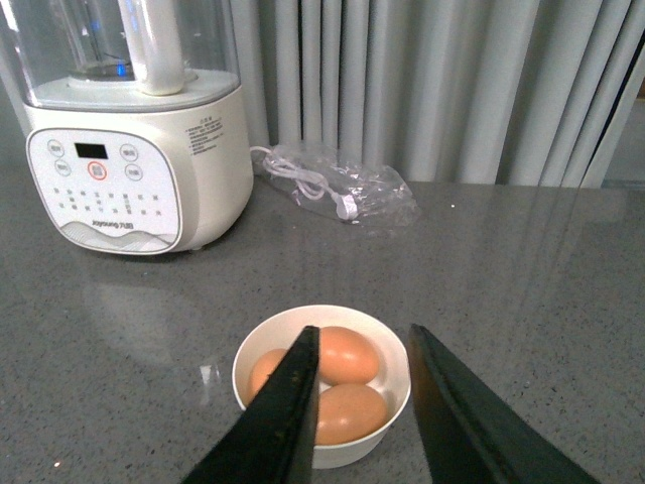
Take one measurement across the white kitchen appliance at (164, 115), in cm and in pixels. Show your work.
True size ≈ 20.4 cm
Opposite edges: (30, 133), (242, 105)
Size in the image = √((242 − 30)² + (133 − 105)²) = 214 px
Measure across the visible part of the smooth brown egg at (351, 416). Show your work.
True size ≈ 3.4 cm
Opposite edges: (351, 384), (351, 441)
Size in the image = 441 − 384 = 57 px
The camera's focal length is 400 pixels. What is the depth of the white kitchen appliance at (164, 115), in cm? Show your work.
Depth = focal length × true size ÷ size in the image = 400 × 20.4 ÷ 214 = 38.1 cm
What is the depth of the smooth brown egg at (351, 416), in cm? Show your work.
Depth = focal length × true size ÷ size in the image = 400 × 3.4 ÷ 57 = 23.9 cm
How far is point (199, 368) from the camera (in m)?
0.322
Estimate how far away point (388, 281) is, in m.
0.426
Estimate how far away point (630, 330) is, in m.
0.366
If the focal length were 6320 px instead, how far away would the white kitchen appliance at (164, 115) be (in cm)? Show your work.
Depth = focal length × true size ÷ size in the image = 6320 × 20.4 ÷ 214 = 602.5 cm
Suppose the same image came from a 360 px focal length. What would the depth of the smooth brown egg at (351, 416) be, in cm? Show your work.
Depth = focal length × true size ÷ size in the image = 360 × 3.4 ÷ 57 = 21.5 cm
